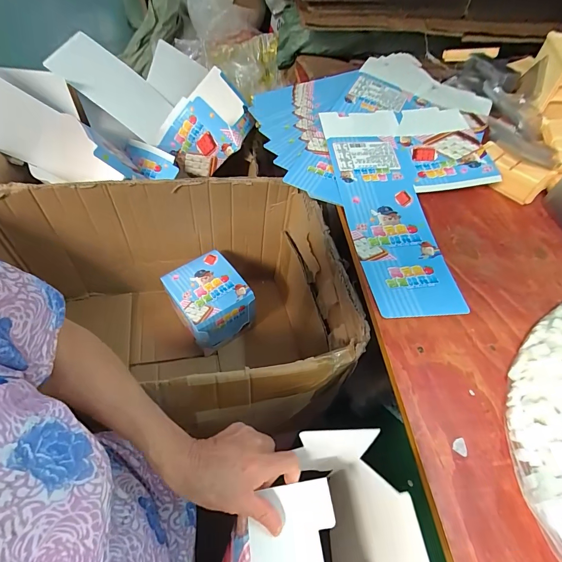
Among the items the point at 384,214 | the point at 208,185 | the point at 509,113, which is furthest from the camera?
the point at 509,113

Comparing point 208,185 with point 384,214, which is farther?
point 208,185

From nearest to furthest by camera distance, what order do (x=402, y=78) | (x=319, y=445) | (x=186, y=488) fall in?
(x=186, y=488)
(x=319, y=445)
(x=402, y=78)

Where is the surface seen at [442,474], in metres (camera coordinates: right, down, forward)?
(0.170, 0.204, 0.359)

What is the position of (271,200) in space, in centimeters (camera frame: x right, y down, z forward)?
(-2.1, -18.0, 76.1)

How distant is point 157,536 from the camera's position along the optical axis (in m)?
0.344

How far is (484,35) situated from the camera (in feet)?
3.230

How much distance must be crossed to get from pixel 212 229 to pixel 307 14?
2.188 feet

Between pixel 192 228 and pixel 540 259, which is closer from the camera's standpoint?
pixel 540 259

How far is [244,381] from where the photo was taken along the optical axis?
45.1cm

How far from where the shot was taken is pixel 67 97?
28.34 inches

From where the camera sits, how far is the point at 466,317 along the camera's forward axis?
0.486 meters

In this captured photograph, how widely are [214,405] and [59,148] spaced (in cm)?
62.2

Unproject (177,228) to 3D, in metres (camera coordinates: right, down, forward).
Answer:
(-0.239, -0.120, 0.786)

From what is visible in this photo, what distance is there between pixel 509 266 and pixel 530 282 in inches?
1.52

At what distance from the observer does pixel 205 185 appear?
2.274 feet

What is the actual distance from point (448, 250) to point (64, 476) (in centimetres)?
57.9

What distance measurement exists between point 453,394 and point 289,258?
52.1 centimetres

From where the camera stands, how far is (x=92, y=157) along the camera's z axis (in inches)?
27.54

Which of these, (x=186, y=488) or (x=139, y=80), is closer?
(x=186, y=488)

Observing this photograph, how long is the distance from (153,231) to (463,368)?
664 millimetres

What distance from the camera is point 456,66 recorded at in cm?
102.0

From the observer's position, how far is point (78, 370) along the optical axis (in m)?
0.326
